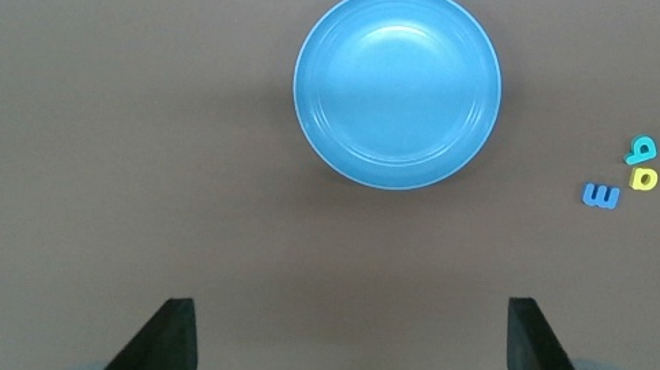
horizontal and vertical fingertip correction for the blue plate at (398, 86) (cm; count right and up as positive) = 2.1, 5.3
the blue plate along-axis offset from the gripper tips (cm) = 36.4
